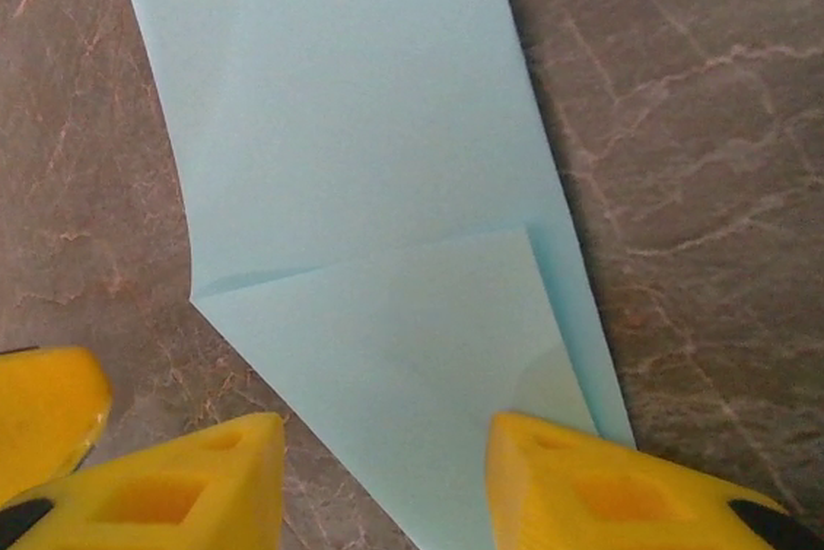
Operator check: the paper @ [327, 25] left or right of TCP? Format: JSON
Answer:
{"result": "left"}
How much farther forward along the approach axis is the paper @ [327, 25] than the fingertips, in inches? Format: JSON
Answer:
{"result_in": 1.7}
